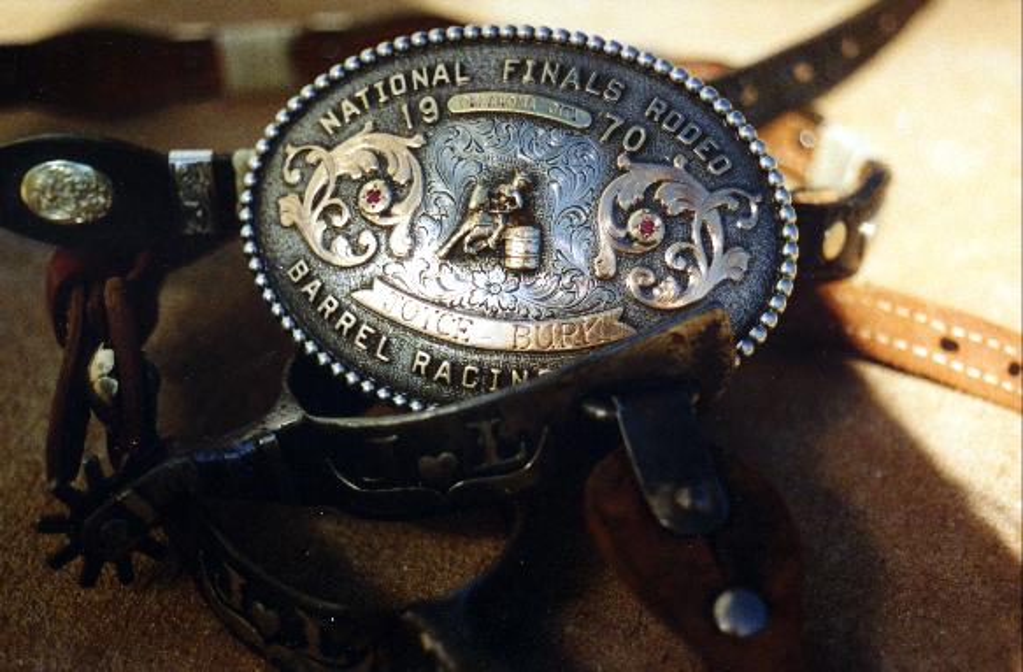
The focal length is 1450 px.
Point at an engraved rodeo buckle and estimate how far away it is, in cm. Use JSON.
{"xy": [513, 253], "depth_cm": 26.8}
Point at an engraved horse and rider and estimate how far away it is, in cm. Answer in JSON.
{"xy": [499, 225], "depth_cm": 26.8}
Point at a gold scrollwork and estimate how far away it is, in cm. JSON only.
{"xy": [679, 253], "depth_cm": 26.9}
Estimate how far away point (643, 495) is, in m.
0.23
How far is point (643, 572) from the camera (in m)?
0.23
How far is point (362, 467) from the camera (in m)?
0.25
